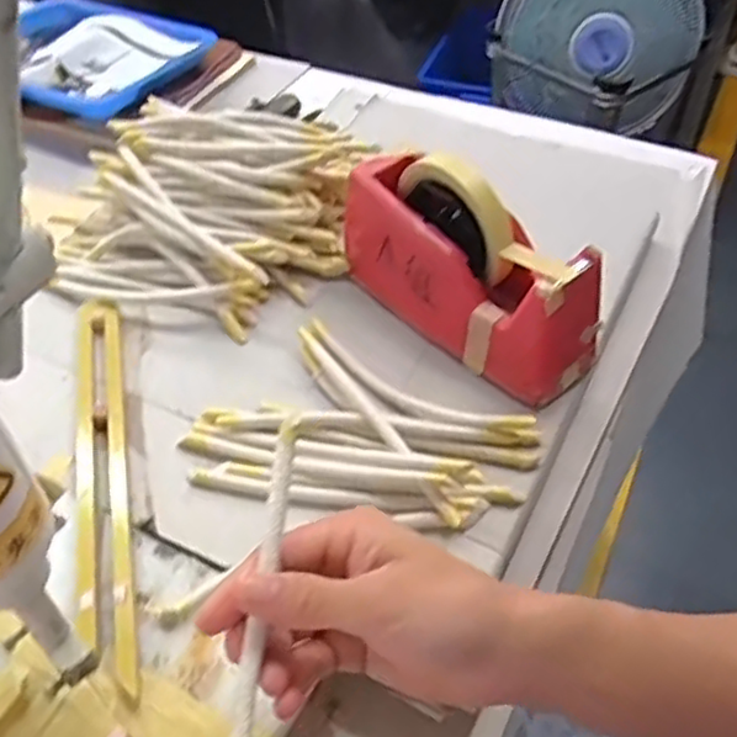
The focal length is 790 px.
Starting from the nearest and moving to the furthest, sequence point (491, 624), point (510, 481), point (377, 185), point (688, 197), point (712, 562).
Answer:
point (491, 624)
point (510, 481)
point (377, 185)
point (688, 197)
point (712, 562)

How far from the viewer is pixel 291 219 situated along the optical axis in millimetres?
613

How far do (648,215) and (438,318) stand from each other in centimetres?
33.1

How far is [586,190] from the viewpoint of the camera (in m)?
0.788

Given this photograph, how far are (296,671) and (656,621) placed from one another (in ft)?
0.557

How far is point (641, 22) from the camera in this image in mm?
1642

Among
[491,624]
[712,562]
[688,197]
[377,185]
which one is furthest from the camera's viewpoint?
[712,562]

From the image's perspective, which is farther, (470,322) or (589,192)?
(589,192)

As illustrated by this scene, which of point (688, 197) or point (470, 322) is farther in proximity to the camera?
point (688, 197)

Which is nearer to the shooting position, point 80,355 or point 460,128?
point 80,355

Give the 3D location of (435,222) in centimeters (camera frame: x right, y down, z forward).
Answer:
(4.6, -10.0, 53.5)

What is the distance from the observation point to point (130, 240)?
640 mm

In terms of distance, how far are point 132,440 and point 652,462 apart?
1568mm

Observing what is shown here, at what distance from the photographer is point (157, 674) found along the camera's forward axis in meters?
0.419

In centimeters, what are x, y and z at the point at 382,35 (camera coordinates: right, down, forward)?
(4.1, -97.1, 228.7)

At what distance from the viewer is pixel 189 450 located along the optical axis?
513 millimetres

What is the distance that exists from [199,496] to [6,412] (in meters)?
0.154

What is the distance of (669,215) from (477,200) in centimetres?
32.1

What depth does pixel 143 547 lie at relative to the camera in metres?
0.468

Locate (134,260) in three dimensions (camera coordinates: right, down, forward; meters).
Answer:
(-0.185, -0.086, 0.623)

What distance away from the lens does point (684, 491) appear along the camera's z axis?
6.065 feet

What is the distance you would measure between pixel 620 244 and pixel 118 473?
1.838 feet

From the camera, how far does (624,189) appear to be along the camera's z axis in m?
0.764
